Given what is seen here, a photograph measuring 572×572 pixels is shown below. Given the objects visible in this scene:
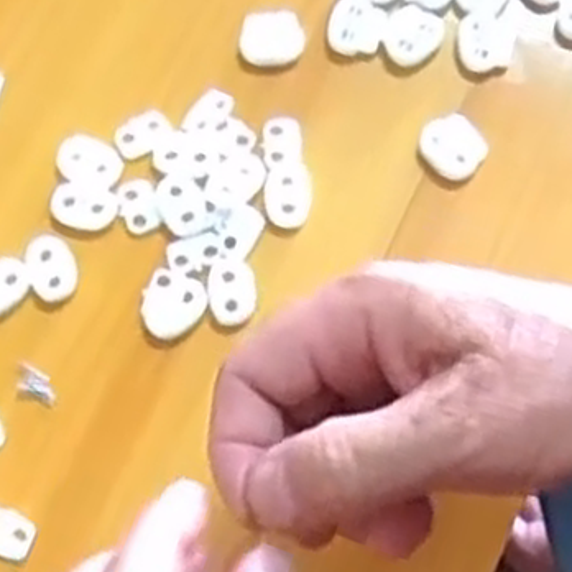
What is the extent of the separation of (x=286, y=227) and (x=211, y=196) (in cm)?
2.8

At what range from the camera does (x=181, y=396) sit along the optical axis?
1.337 ft

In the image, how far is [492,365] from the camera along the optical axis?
30.3 centimetres

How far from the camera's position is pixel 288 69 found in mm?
437

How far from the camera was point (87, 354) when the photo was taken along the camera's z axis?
412 millimetres

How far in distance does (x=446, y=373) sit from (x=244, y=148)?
151mm

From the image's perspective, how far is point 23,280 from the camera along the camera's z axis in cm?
41.8

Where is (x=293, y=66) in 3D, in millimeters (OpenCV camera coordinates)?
(3, -79, 436)

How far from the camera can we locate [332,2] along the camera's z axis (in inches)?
17.38

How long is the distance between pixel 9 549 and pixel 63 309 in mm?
80

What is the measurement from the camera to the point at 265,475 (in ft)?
1.045

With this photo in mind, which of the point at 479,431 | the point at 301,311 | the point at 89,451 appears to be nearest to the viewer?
the point at 479,431

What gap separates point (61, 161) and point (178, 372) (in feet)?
0.281

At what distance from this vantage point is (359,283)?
12.96 inches

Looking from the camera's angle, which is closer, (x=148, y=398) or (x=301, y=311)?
(x=301, y=311)

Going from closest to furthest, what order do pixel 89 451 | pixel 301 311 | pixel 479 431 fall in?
pixel 479 431 → pixel 301 311 → pixel 89 451

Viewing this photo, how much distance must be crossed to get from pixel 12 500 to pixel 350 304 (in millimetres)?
144

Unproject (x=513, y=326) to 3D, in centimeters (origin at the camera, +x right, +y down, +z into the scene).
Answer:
(5.7, 1.0, 30.8)

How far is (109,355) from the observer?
1.353 ft

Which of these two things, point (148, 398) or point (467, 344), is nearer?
point (467, 344)

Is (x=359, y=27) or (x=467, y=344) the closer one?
(x=467, y=344)

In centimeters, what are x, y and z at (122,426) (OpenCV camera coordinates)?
(-5.4, 4.6, 40.7)
